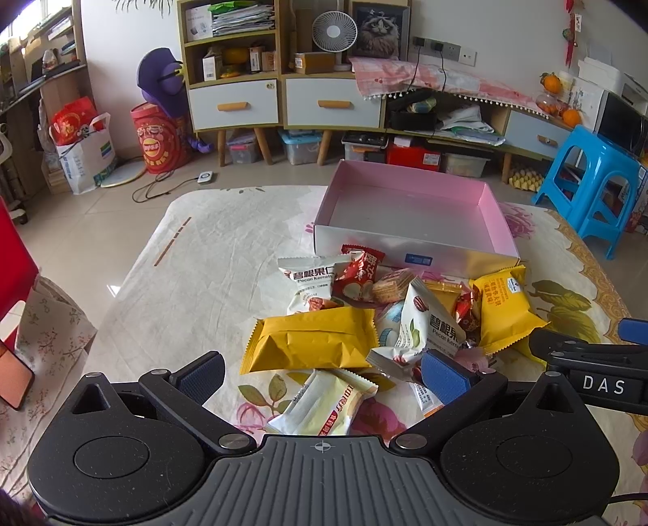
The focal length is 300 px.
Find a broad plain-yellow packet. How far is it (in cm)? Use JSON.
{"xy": [329, 338], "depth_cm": 23.5}
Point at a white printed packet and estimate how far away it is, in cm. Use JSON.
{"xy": [325, 406], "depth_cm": 22.6}
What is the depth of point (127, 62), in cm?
96.6
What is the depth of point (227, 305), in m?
0.314
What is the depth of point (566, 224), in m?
0.445
